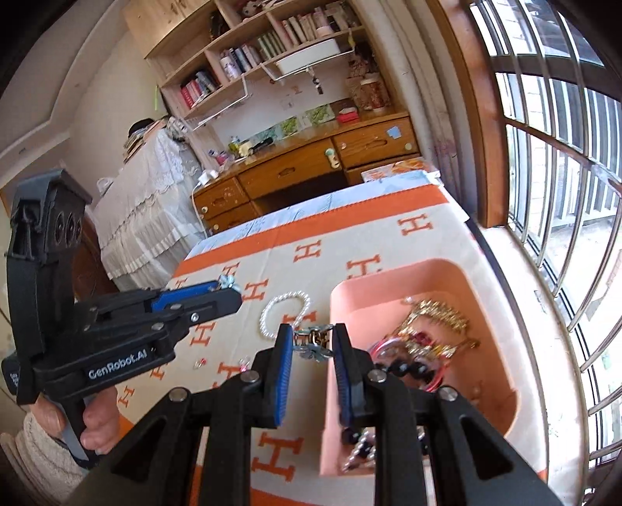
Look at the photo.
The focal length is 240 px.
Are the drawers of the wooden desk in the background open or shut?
The desk drawers are shut.
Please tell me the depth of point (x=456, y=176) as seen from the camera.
It's roughly 81.3 cm from the lens.
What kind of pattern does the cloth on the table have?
It has a repeated orange letter H on a pale background.
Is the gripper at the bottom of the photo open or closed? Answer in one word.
Closed
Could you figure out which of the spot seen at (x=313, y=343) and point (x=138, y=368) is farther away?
The spot seen at (x=313, y=343), I'd say.
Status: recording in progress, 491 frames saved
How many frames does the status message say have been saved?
491 frames
